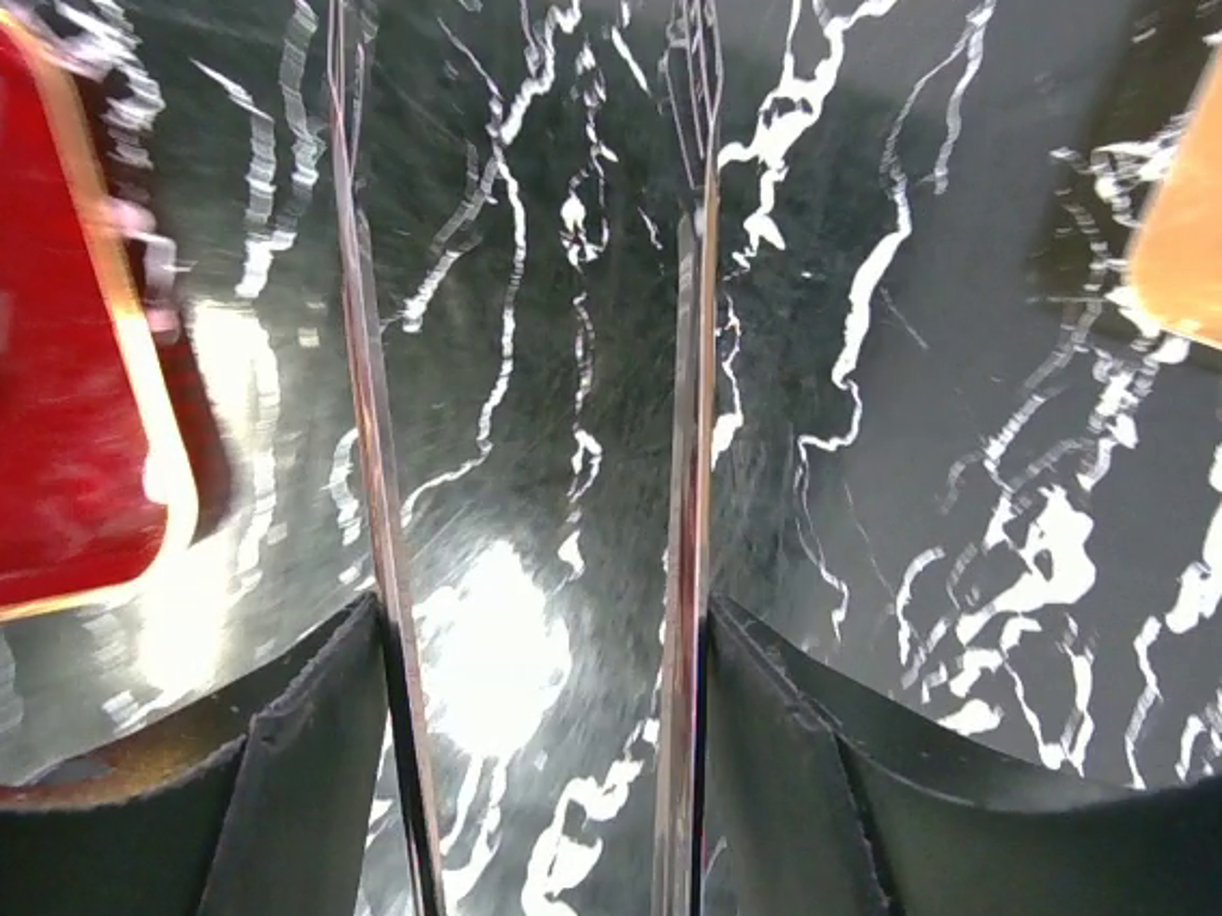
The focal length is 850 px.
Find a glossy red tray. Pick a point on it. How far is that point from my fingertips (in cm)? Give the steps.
Where the fingertips would meet: at (541, 610), depth ≈ 14.9 cm
Glossy red tray: at (48, 511), depth ≈ 26.5 cm
Forward = object depth - fingertip depth = 26.5 - 14.9 = 11.6 cm
Right of the fingertips ≈ -15.8 cm
Down from the fingertips ≈ -1.6 cm
Straight-line distance = sqrt(forward^2 + right^2 + down^2) = sqrt(11.6^2 + (-15.8)^2 + (-1.6)^2) = 19.7 cm
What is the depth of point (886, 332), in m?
0.260
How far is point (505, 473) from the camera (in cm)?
26.9
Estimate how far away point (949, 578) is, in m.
0.281
